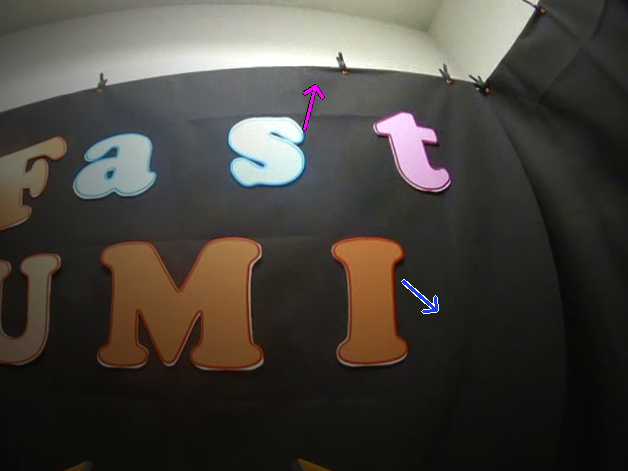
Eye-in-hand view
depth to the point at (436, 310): 0.857m
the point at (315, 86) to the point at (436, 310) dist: 0.884m
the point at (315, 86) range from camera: 1.236m
